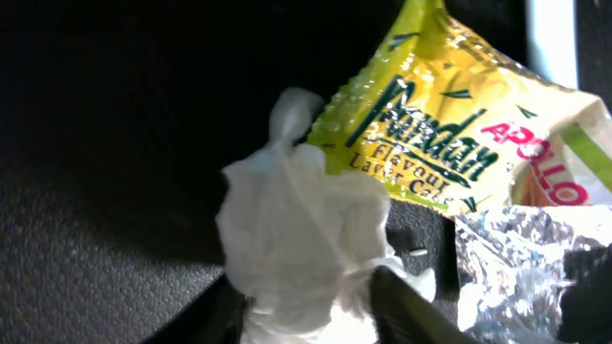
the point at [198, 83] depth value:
0.083 m.
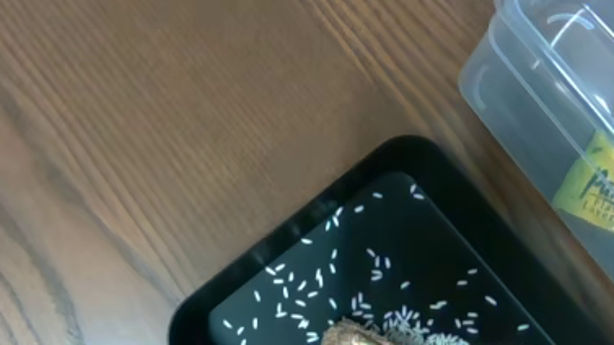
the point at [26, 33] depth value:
0.354 m.
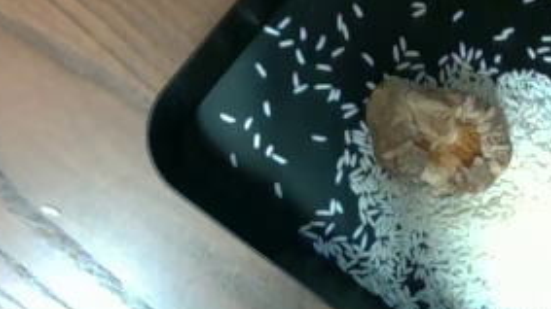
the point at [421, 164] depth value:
0.258 m.
